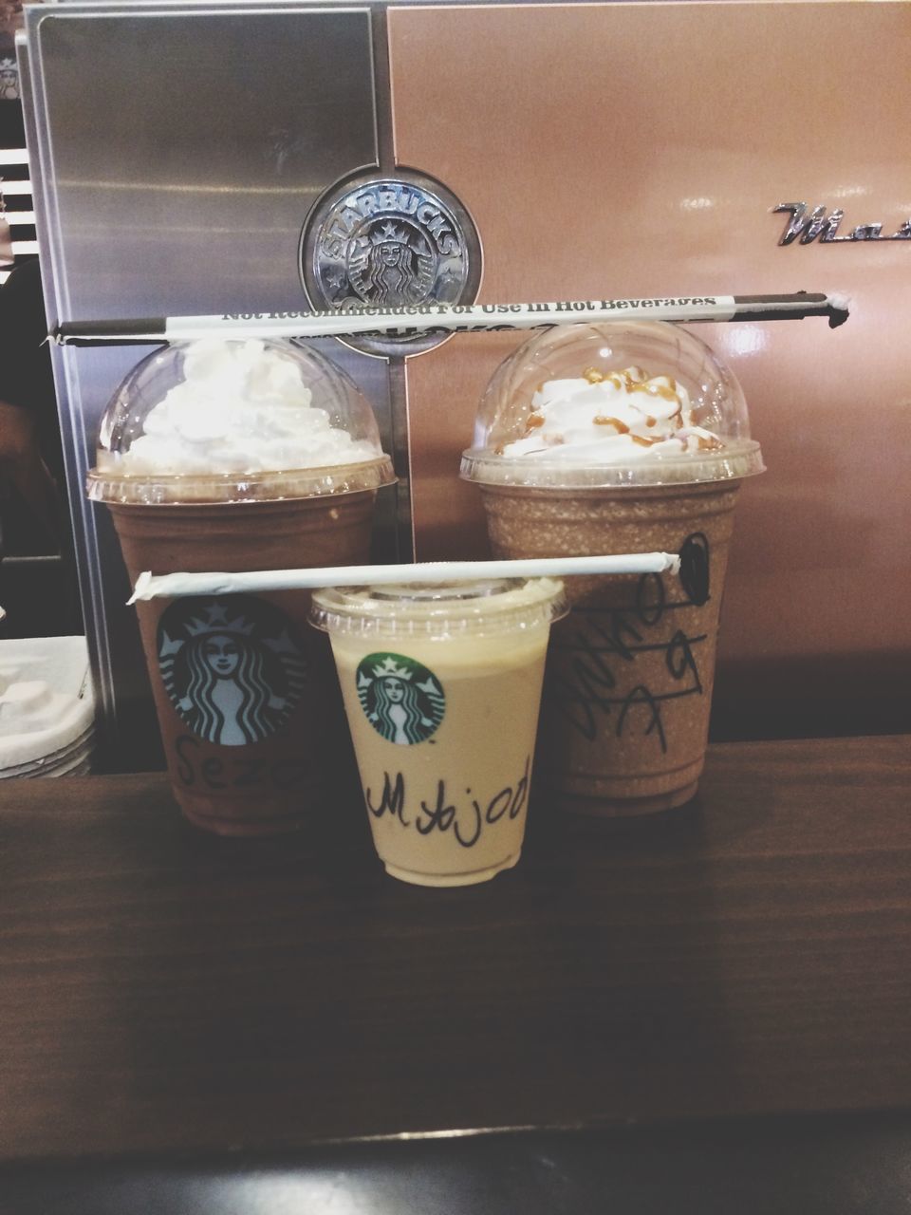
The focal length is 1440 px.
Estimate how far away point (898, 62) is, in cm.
55.6
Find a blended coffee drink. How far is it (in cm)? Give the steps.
Pixel: (620, 494)
Endpoints: (608, 326), (634, 811)
Size in pixels = √((634 − 608)² + (811 − 326)²) = 486 px
True size ≈ 16.1 cm
Depth = focal length × true size ÷ size in pixels = 1440 × 16.1 ÷ 486 = 47.7 cm
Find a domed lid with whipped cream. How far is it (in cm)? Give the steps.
Pixel: (612, 411)
Endpoints: (478, 418), (746, 406)
Size in pixels = √((746 − 478)² + (418 − 406)²) = 268 px
True size ≈ 9.0 cm
Depth = focal length × true size ÷ size in pixels = 1440 × 9.0 ÷ 268 = 48.4 cm
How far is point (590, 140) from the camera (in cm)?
55.6
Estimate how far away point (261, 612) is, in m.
0.462
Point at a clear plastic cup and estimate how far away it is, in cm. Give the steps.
Pixel: (242, 512)
Endpoints: (234, 341), (250, 832)
Size in pixels = √((250 − 234)² + (832 − 341)²) = 491 px
True size ≈ 16.1 cm
Depth = focal length × true size ÷ size in pixels = 1440 × 16.1 ÷ 491 = 47.2 cm
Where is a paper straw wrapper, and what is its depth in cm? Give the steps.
Pixel: (446, 316)
Endpoints: (51, 334), (846, 304)
Size in pixels = √((846 − 51)² + (334 − 304)²) = 796 px
True size ≈ 26.4 cm
Depth = focal length × true size ÷ size in pixels = 1440 × 26.4 ÷ 796 = 47.8 cm
